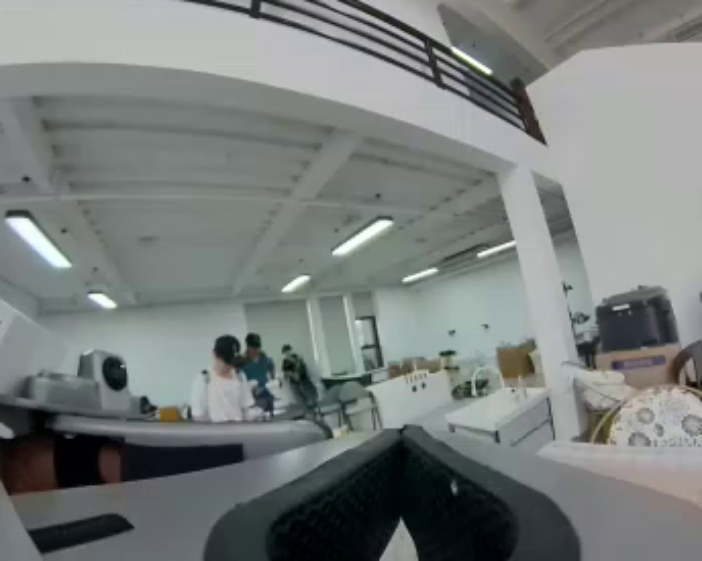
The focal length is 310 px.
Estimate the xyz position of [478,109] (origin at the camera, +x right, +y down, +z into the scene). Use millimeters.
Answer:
(971, -1365, 2107)

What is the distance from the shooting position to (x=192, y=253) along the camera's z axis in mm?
3740

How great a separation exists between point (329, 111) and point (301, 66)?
0.265m

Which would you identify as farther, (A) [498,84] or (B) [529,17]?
(B) [529,17]

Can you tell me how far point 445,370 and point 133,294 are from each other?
544.1 centimetres

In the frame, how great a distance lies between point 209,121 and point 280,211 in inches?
51.16

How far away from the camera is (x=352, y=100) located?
4.776 feet

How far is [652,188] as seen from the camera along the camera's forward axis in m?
1.891

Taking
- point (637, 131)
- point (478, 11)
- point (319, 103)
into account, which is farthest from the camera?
point (478, 11)

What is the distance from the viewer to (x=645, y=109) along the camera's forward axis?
1824 millimetres

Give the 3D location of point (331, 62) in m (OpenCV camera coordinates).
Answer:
(-0.133, -1.158, 1.453)

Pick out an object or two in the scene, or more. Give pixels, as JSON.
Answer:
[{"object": "table", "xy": [664, 476]}]

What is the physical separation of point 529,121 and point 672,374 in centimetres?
296.8

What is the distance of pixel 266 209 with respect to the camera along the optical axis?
9.819 feet

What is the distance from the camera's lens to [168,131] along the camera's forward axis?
5.616 ft

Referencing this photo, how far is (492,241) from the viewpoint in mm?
4933

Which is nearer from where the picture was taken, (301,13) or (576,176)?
(301,13)

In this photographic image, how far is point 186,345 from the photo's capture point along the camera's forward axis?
5.159 metres
